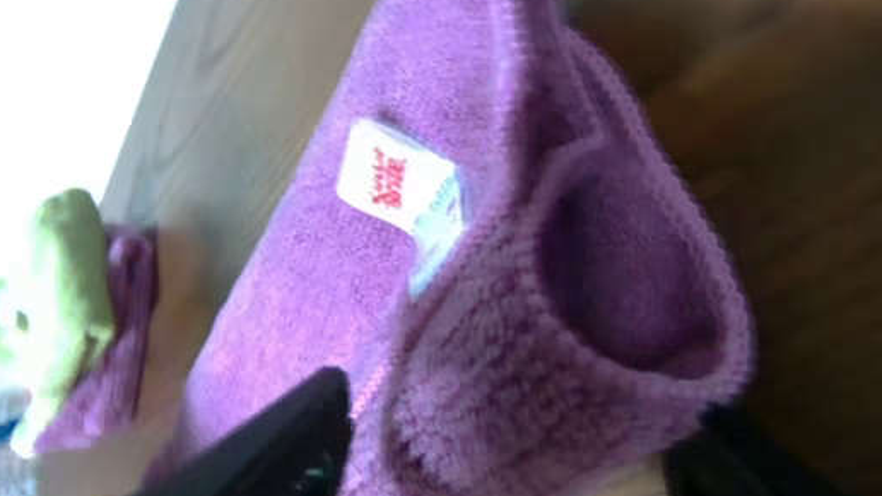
Query: How far to the left or right of where the gripper is pointing is the purple microfibre cloth @ (98, 409)?
A) left by 272 millimeters
B) right by 272 millimeters
Result: A
Query: Approach-axis distance from fingertips to the purple microfibre cloth @ (98, 409), please.
A) 107 millimeters
B) 201 millimeters
Result: B
